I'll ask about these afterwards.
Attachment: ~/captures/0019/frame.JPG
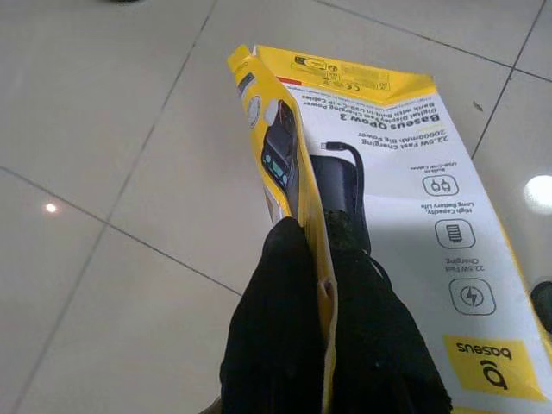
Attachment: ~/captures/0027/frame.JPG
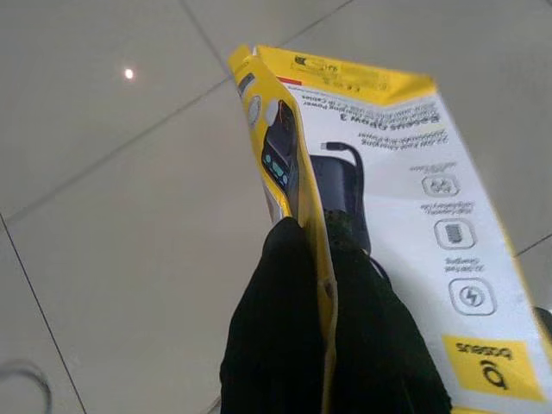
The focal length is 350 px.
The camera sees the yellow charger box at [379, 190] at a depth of 0.134 m.
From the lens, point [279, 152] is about 0.122 m away.
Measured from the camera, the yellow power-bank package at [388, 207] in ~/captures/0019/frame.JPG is 0.132 m away.
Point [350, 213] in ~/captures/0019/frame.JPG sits 0.124 m from the camera.
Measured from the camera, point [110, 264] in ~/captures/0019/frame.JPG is 0.682 m away.
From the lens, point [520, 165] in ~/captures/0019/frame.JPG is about 0.588 m away.
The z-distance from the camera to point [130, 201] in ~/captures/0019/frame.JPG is 0.687 m.
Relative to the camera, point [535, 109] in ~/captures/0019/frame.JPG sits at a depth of 0.597 m.
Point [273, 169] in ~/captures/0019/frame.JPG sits 0.124 m from the camera.
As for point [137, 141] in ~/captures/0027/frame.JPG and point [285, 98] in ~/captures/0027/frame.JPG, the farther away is point [137, 141] in ~/captures/0027/frame.JPG.
